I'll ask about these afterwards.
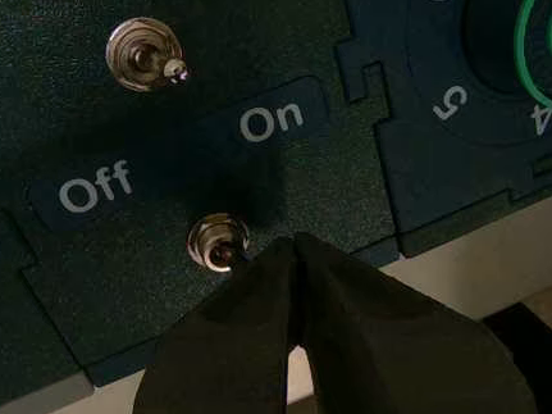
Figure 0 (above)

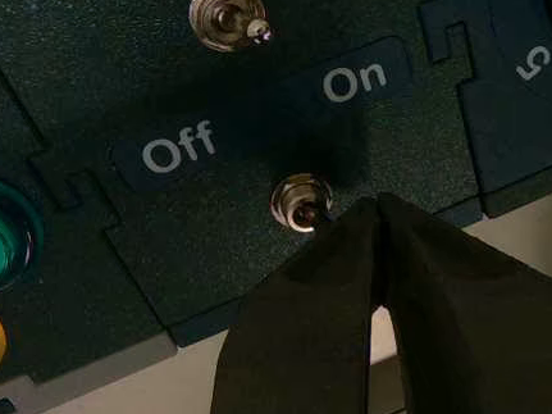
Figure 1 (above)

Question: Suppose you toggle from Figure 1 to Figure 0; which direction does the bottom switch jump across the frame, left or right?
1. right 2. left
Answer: 2. left

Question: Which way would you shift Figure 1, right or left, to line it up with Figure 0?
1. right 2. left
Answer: 2. left

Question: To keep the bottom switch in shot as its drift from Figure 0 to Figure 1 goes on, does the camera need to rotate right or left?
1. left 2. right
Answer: 2. right

